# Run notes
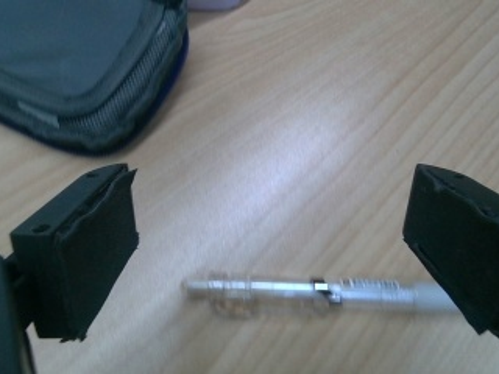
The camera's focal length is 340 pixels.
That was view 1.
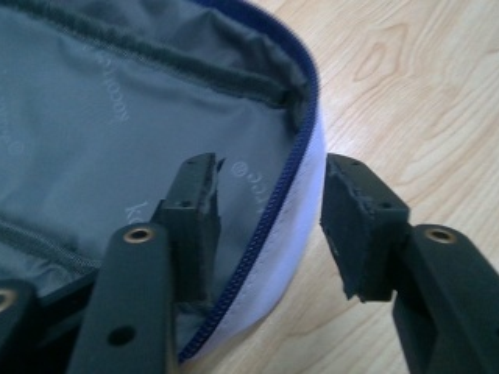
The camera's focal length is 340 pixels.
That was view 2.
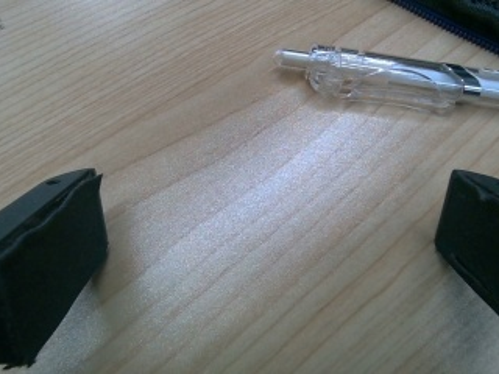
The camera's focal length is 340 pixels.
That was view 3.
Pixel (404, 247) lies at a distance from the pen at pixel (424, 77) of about 56 millimetres.
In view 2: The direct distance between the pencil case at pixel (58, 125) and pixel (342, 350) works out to 152 millimetres.
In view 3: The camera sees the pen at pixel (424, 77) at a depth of 110 millimetres.
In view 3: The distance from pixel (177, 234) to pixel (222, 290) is 21 millimetres.
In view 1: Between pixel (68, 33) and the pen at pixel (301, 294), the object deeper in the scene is pixel (68, 33).
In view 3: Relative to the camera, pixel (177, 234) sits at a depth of 98 millimetres.
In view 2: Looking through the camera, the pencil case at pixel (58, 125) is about 152 millimetres away.
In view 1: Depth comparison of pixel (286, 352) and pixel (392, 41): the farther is pixel (392, 41).
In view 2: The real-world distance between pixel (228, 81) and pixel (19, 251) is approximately 112 millimetres.
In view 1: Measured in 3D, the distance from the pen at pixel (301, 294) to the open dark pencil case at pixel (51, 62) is 177 millimetres.
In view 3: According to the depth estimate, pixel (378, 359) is 86 millimetres from the camera.
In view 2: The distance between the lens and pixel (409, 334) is 71 millimetres.
